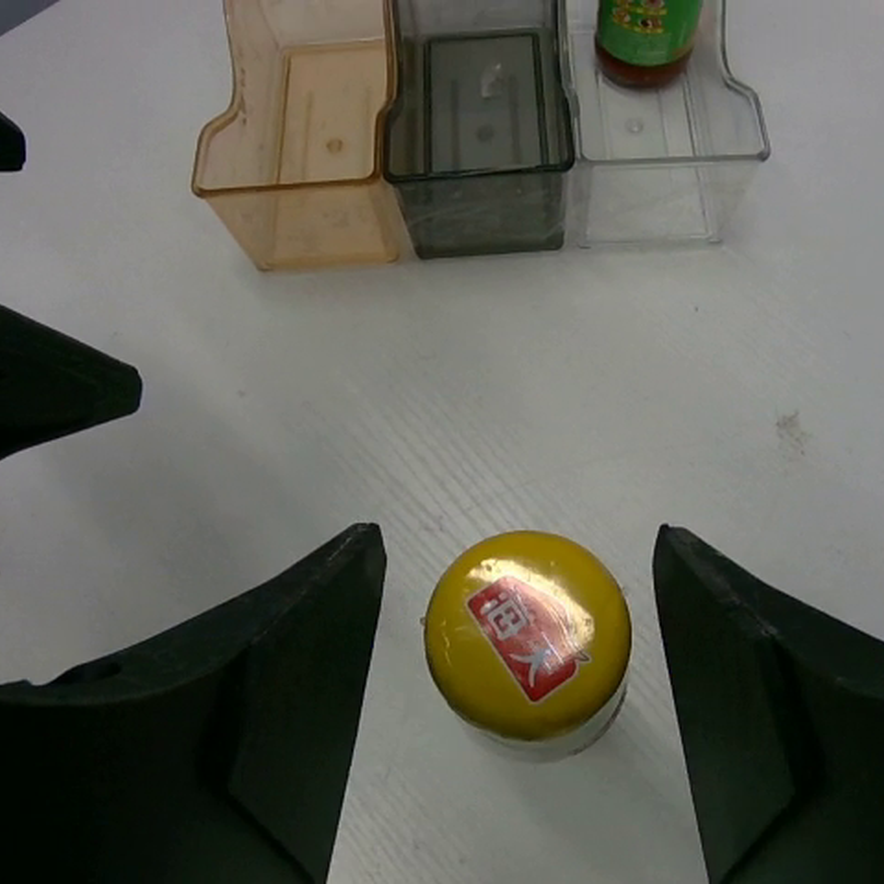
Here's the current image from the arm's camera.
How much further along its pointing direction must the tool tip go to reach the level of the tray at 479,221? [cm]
20.7 cm

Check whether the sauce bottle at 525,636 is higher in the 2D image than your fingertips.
nope

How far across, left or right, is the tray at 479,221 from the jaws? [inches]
left: 0.7 in

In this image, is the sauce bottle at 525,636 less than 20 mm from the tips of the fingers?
nope

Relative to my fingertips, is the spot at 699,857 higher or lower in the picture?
lower

